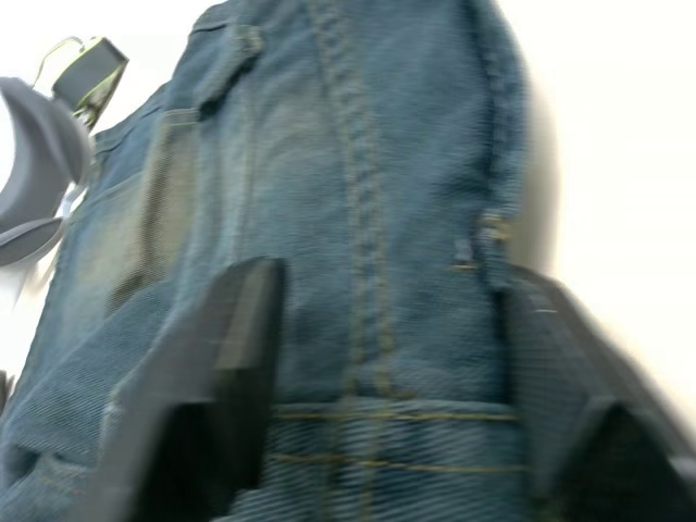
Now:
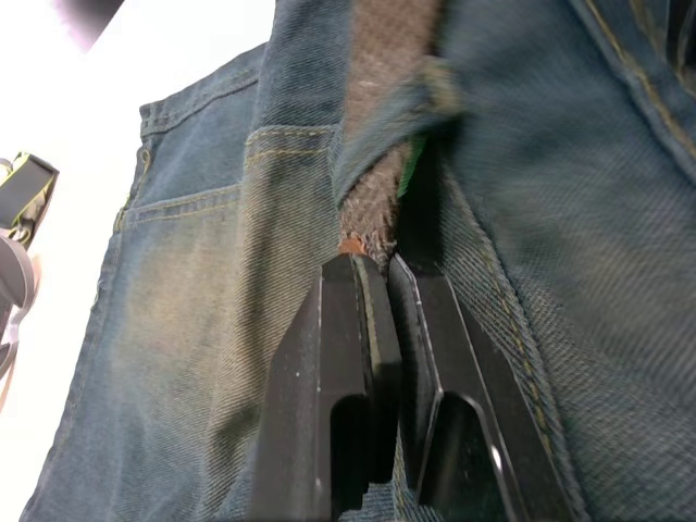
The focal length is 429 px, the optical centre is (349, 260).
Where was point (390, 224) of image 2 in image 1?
moved
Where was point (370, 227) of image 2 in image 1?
moved
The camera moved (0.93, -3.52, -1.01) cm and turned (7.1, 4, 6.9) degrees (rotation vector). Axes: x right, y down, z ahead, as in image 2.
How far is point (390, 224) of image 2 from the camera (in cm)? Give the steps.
In image 1: it moved, so can't triangulate
Depth: about 9.4 cm
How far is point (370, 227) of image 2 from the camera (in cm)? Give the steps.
In image 1: it moved, so can't triangulate
Depth: about 9.6 cm
